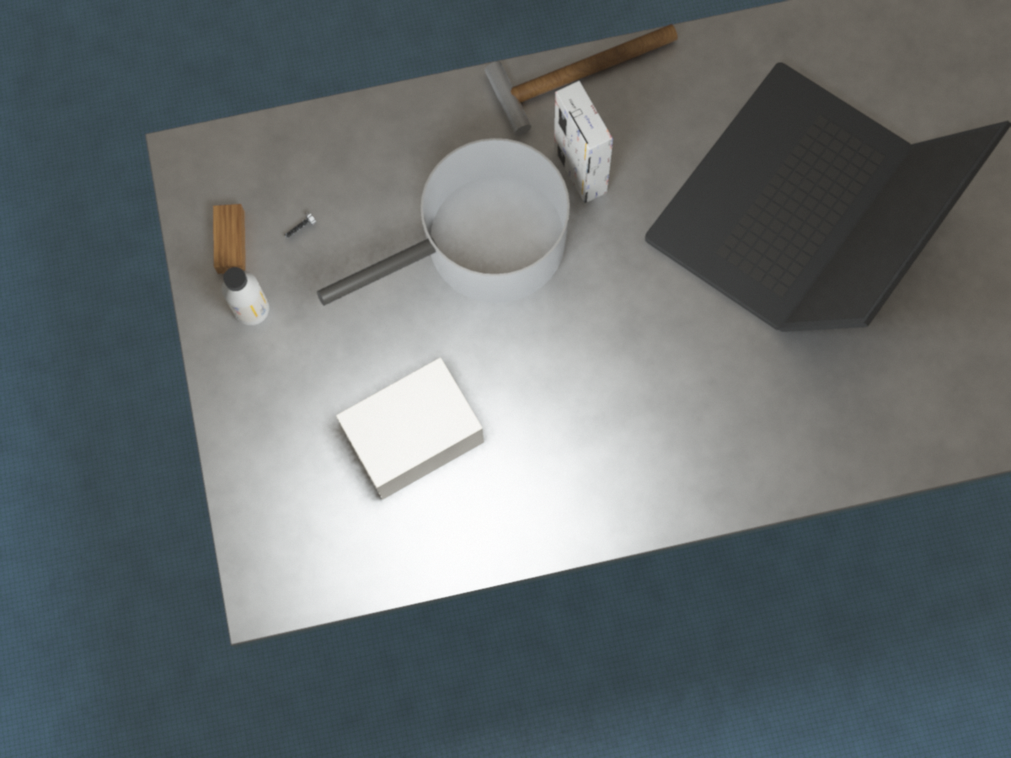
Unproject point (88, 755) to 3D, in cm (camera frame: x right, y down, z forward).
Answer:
(-75.3, 68.0, 273.4)

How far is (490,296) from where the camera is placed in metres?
2.090

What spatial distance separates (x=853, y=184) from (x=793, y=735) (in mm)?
1086

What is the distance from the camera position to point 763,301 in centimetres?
209.5

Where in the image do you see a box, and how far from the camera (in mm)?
[411, 428], 1982 mm

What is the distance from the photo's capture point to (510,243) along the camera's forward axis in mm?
2134

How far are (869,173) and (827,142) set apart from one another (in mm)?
74

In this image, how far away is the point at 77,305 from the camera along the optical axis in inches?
117.22

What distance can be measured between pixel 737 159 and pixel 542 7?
111.9cm

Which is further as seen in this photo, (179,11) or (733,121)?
(179,11)

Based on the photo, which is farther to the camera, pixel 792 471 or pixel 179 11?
pixel 179 11

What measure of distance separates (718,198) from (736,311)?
166 millimetres

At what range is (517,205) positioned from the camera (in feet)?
7.054

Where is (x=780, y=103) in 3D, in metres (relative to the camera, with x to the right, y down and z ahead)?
(0.396, -0.397, 2.179)

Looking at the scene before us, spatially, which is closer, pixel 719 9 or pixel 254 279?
pixel 254 279

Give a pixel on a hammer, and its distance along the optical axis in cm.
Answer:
(568, 74), 218.5 cm

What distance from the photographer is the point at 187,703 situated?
2757 mm

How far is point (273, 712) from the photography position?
9.021ft

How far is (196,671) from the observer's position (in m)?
2.772
